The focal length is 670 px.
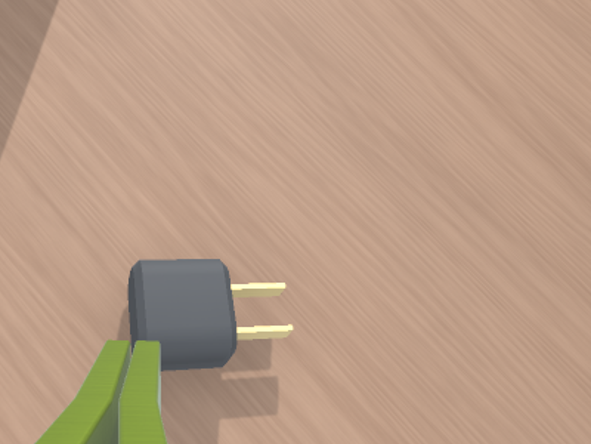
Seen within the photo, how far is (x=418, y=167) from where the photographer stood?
0.245m

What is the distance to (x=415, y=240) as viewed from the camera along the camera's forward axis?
0.751 ft

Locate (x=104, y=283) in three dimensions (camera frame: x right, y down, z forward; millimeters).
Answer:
(-55, 18, 187)

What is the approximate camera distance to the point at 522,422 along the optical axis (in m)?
0.208

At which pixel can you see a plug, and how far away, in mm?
(192, 311), 169 mm

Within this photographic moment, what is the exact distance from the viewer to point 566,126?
0.279 meters

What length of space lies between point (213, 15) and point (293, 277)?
0.108m

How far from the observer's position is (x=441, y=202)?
0.789 ft

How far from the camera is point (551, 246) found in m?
0.246

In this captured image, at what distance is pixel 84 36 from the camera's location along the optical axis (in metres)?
0.227

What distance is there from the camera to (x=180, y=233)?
0.202 metres

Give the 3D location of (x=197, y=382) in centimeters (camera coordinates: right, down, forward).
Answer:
(-2.7, 4.5, 18.1)
